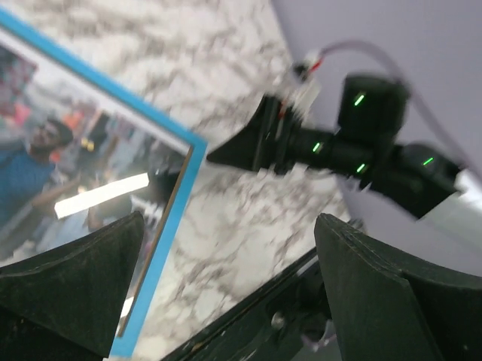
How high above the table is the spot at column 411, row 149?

approximately 30.4 cm

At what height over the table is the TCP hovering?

approximately 30.7 cm

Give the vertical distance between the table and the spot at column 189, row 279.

approximately 0.0 cm

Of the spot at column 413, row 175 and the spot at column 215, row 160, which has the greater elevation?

the spot at column 413, row 175

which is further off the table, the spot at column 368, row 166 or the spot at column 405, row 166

the spot at column 405, row 166

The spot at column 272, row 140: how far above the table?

approximately 18.3 cm

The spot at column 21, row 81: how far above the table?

approximately 0.0 cm

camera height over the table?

approximately 42.7 cm

